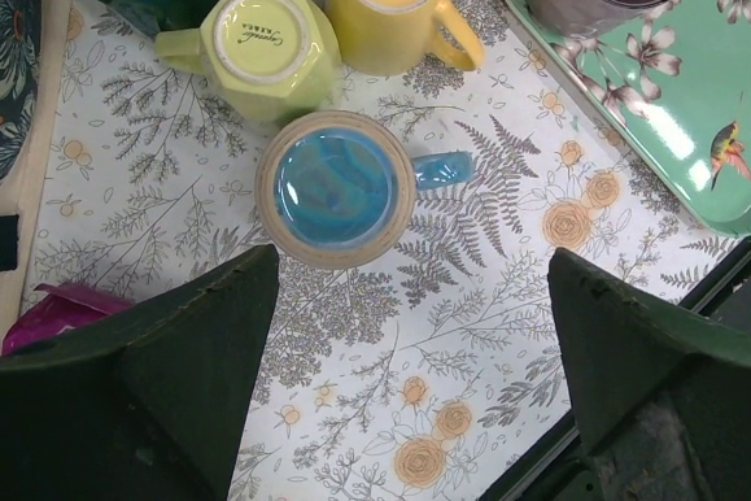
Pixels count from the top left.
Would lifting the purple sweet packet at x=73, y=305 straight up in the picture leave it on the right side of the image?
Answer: no
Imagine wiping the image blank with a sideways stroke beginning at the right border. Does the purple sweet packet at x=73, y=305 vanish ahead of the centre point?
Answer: no
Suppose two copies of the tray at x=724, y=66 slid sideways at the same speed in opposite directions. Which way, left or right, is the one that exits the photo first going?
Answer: right
